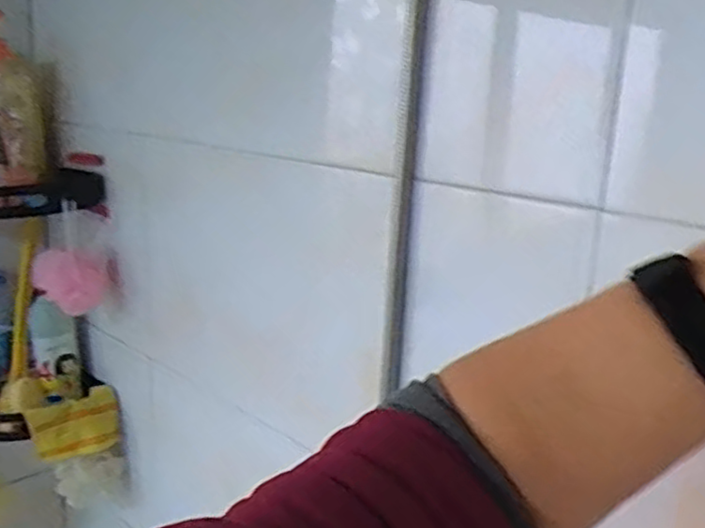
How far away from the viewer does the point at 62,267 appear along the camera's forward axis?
0.893 metres

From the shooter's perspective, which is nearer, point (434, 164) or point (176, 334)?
point (434, 164)

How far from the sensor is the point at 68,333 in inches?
40.27

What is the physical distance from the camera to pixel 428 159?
57.5 centimetres

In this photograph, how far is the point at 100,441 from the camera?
39.17 inches

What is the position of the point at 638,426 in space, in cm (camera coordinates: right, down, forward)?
(12.0, 6.8, 29.5)

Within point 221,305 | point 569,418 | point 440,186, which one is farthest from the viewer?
point 221,305

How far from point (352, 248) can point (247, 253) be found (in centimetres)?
15.0

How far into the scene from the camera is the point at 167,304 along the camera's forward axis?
1030 mm

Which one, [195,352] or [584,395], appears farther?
[195,352]

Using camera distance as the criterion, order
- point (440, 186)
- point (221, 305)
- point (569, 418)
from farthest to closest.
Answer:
point (221, 305)
point (440, 186)
point (569, 418)

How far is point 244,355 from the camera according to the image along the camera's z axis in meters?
1.056

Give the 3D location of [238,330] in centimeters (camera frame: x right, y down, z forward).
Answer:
(-17.0, 9.8, 104.3)

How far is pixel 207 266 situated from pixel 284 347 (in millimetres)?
173

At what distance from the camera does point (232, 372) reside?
1060mm

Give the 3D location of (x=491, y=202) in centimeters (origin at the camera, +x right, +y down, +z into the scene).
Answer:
(10.6, -4.7, 53.2)

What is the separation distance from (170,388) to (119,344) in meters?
0.100

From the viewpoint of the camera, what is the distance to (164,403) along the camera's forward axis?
3.459 ft

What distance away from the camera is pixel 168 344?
41.25 inches

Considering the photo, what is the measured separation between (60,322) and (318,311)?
1.236 feet

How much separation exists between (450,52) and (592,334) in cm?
30.7

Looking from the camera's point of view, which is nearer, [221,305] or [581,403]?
[581,403]

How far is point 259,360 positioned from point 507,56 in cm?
66.5
